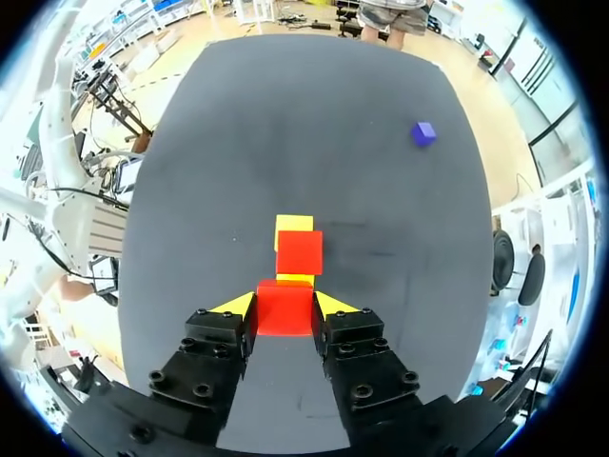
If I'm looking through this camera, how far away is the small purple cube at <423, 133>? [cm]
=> 24.9
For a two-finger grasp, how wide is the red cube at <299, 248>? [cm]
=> 3.0
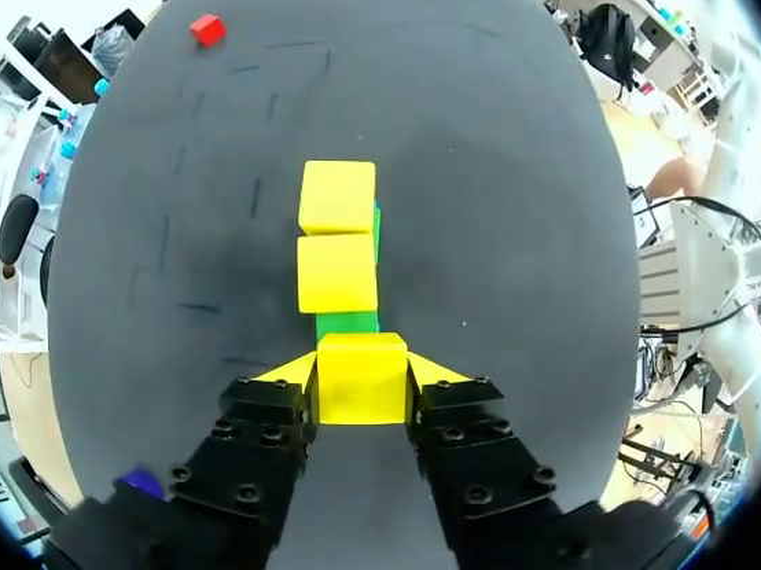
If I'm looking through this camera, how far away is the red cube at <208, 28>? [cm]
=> 23.1
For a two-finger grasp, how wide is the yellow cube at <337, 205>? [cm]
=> 3.0
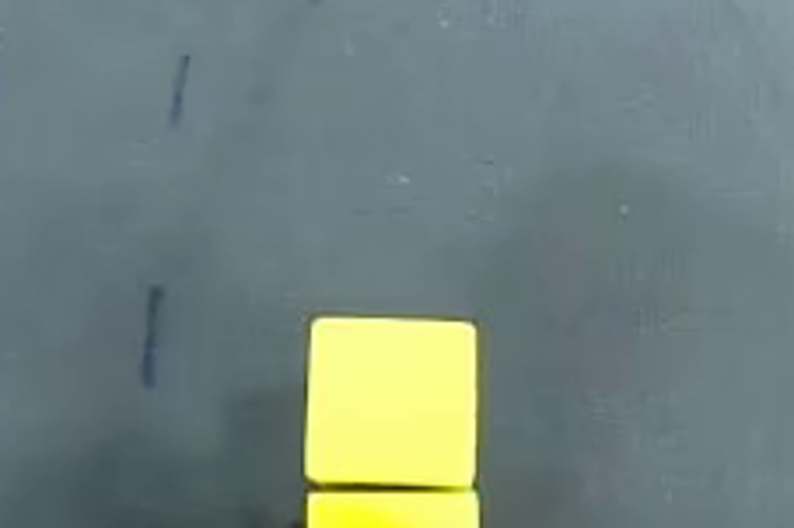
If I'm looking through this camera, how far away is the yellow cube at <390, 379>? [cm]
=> 13.4
